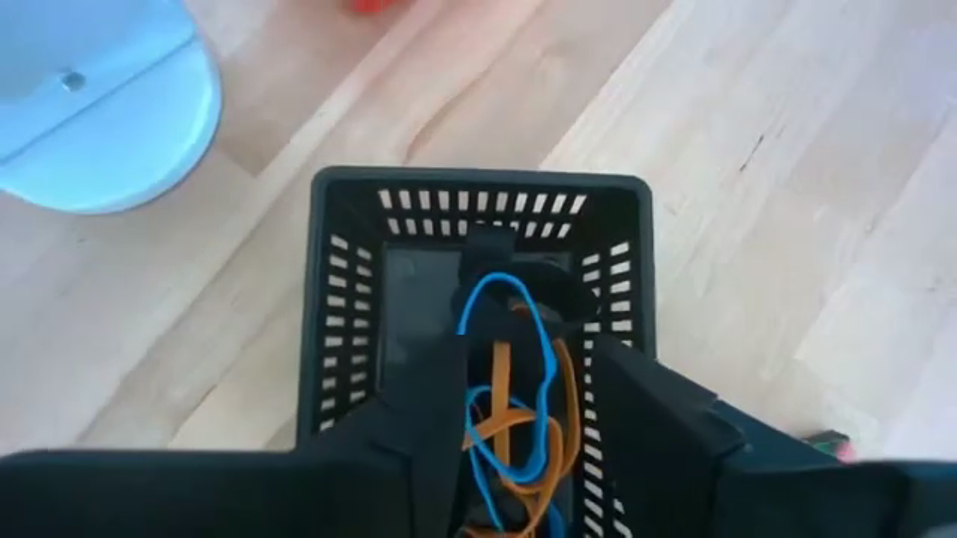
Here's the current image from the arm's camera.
I need to move sideways to line up with the black basket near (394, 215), and the move is 4 cm left.
The black basket sits 18 cm from the camera.
